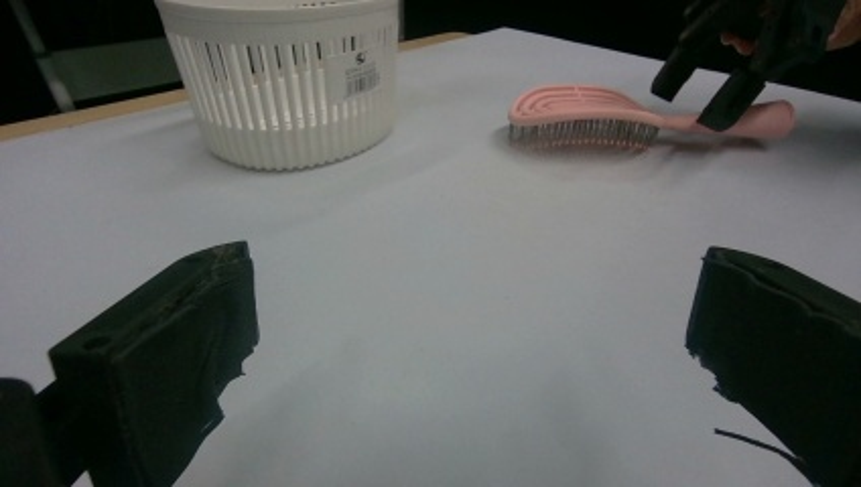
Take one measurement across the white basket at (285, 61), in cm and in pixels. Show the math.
Real size ≈ 13.5 cm
Edge pixels: (185, 85), (392, 85)
Size in pixels = 392 − 185 = 207 px
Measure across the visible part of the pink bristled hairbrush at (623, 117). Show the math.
Real size ≈ 23.5 cm
Edge pixels: (508, 115), (792, 121)
Size in pixels = √((792 − 508)² + (121 − 115)²) = 284 px
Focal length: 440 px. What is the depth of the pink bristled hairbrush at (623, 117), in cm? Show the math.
Depth = focal length × real size / size in pixels = 440 × 23.5 / 284 = 36.4 cm
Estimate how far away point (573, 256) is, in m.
0.239
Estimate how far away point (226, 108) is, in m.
0.274
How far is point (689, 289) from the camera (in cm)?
22.1
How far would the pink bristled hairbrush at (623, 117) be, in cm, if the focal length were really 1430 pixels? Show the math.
Depth = focal length × real size / size in pixels = 1430 × 23.5 / 284 = 118.3 cm
